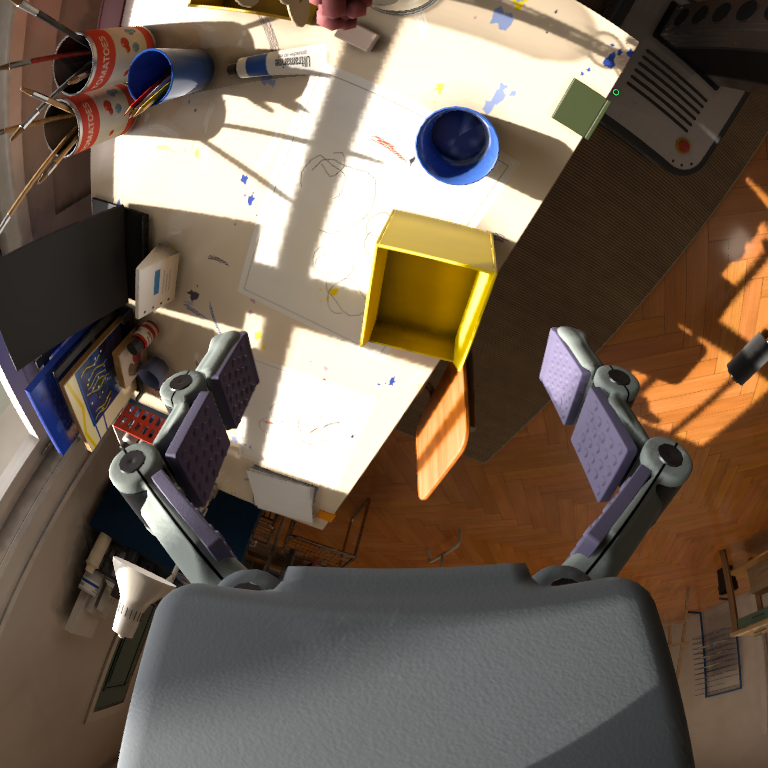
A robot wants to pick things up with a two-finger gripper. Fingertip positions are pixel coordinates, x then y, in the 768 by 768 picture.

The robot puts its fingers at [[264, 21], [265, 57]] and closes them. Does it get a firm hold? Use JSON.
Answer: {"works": false, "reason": "finger_hits_object"}

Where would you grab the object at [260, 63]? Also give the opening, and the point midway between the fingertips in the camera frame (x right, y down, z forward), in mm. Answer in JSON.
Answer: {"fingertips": [[273, 45], [275, 82]], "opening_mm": 54, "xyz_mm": [-143, -418, 386]}

